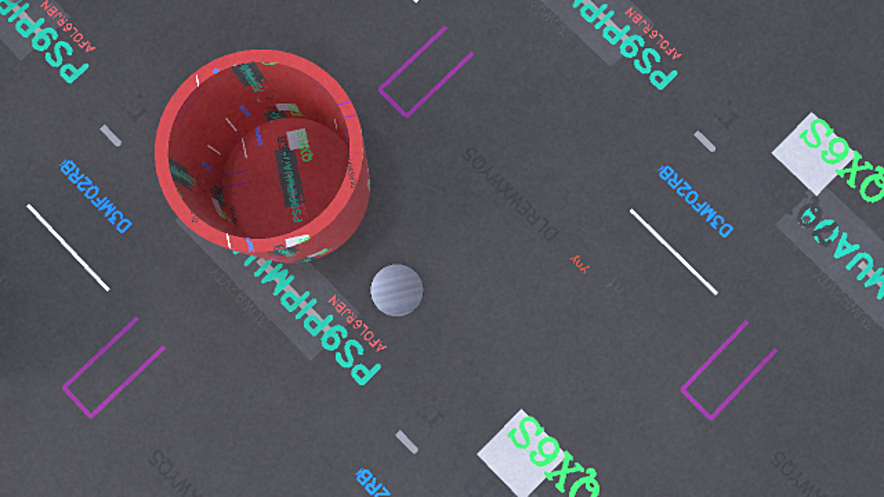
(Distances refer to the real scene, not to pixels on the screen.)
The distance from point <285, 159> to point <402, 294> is 7.7 centimetres.
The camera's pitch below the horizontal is 83 deg.
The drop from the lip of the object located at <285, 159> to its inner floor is 6.1 centimetres.
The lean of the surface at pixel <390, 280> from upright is 90 deg.
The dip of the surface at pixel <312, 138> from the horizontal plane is 0 deg.
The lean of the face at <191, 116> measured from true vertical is 1 deg.
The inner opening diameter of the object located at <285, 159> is 6.3 centimetres.
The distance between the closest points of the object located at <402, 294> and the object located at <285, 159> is 1.9 centimetres.
